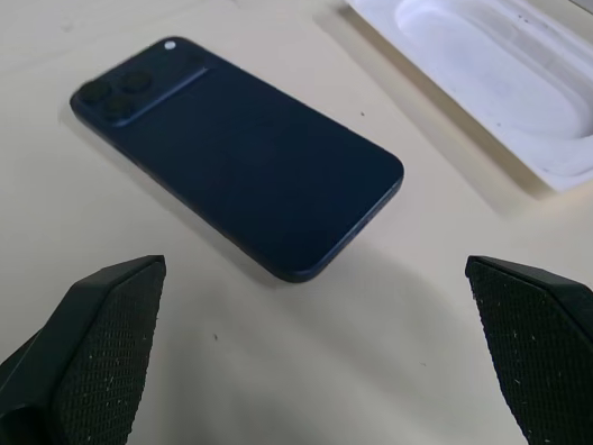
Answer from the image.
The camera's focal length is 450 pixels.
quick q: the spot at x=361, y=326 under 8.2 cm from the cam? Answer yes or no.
no

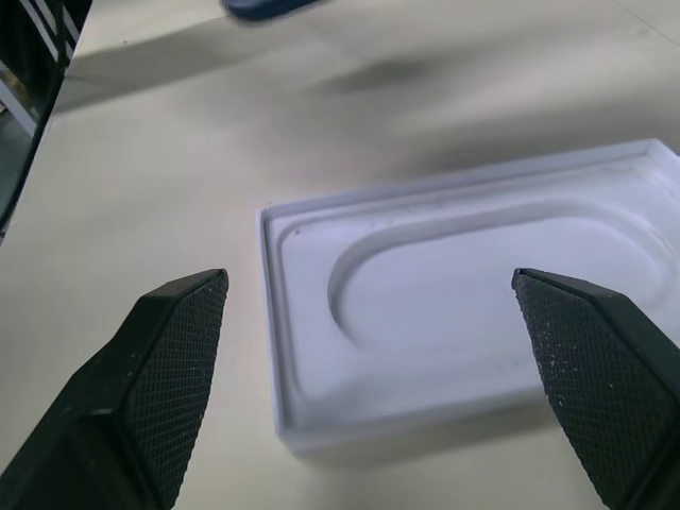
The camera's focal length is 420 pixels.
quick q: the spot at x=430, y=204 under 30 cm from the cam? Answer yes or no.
yes

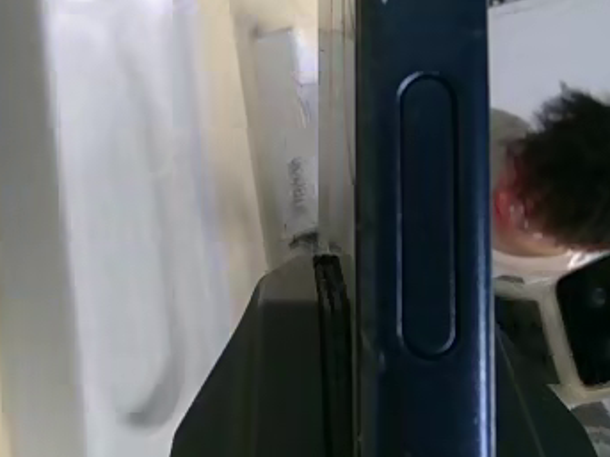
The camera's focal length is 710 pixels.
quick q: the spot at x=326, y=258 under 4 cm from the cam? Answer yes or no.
no

